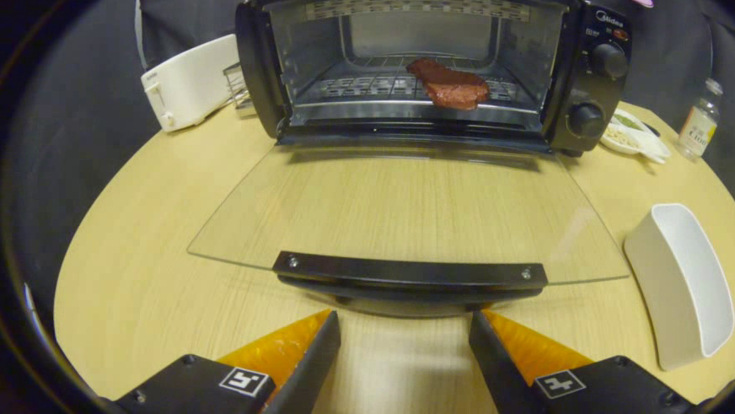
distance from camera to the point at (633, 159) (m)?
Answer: 0.223 metres.
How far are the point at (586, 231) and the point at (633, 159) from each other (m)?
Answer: 0.208 metres.
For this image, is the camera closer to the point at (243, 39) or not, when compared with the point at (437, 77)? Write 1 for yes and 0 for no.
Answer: 1
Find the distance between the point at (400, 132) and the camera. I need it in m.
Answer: 0.247 metres.
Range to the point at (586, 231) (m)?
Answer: 0.167 metres.
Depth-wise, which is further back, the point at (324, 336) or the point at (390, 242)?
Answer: The point at (390, 242).
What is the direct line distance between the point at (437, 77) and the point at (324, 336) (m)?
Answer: 0.264 metres.
